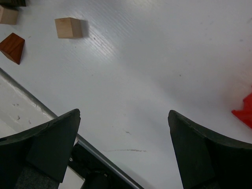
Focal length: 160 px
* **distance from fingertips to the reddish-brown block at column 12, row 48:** 11 inches
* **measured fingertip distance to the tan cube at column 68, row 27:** 7 inches
